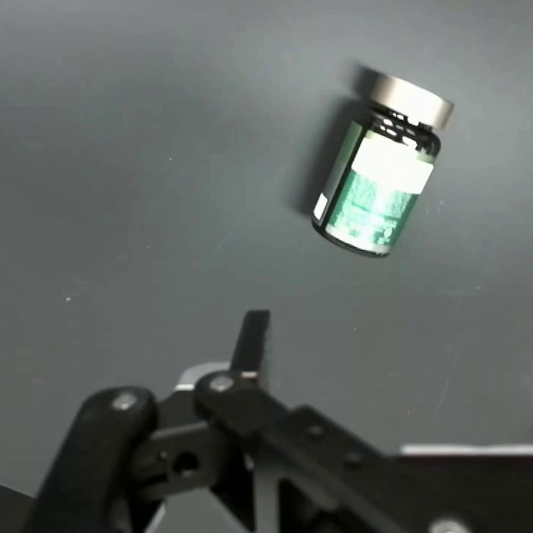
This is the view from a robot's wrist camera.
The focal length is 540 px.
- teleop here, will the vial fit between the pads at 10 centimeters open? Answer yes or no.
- yes
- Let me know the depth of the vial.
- ~35.7 centimeters
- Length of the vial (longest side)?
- ~11.5 centimeters
